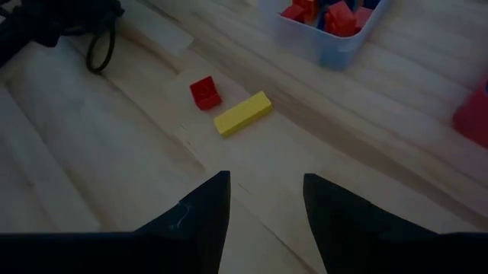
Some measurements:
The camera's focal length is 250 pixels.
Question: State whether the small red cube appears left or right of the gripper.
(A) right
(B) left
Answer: B

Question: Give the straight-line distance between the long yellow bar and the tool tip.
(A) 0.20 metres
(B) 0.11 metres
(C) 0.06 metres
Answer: A

